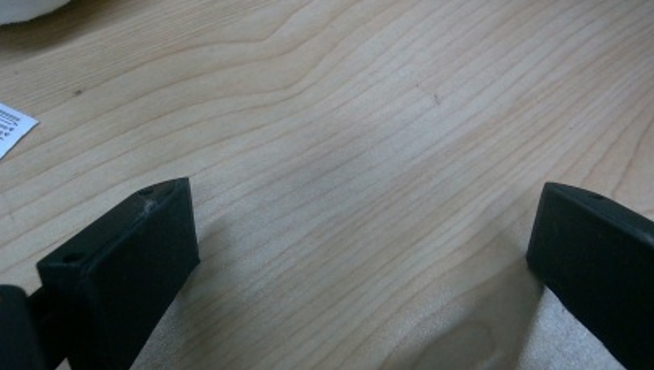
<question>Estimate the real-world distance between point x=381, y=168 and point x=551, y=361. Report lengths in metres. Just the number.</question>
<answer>0.066</answer>
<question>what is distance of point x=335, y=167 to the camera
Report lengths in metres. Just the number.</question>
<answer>0.108</answer>
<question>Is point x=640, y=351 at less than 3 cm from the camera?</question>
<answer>No</answer>
